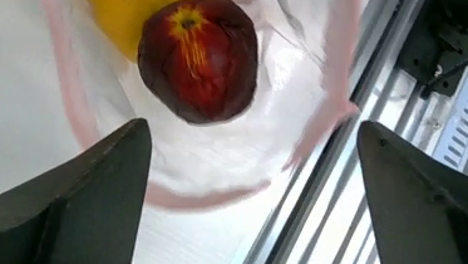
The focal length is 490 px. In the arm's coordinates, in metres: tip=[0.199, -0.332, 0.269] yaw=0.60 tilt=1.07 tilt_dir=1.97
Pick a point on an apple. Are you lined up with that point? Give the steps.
Apple: pixel (200, 58)
Going straight down, the gripper lands at: (144, 143)
Gap right in the image ≈ 0.004 m
Gap up in the image ≈ 0.039 m
Image right, in the arm's axes = (cos(yaw), sin(yaw)) = (cos(0.60), sin(0.60)) = (0.825, 0.565)
Image up, in the arm's axes = (-sin(yaw), cos(yaw)) = (-0.565, 0.825)
Move = gap right × image right + gap up × image up = 0.004 × (0.825, 0.565) + 0.039 × (-0.565, 0.825) = (-0.019, 0.034) m
Goal = tip + move = (0.199, -0.332) + (-0.019, 0.034) = (0.180, -0.298) m
Distance to move = √((-0.019)² + 0.034²) = 0.039 m
Lined up (within 0.02 m)? 0.039 ≥ 0.02, so no
